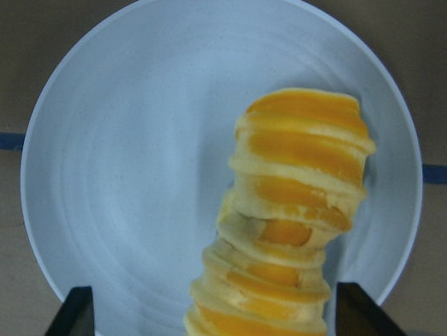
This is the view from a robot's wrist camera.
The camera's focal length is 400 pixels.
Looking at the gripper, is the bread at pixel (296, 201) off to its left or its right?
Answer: right
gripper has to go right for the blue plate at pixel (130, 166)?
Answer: no
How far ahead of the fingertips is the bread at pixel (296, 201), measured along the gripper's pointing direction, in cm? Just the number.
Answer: 1.1
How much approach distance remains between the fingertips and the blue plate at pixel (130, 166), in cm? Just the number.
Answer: 6.9
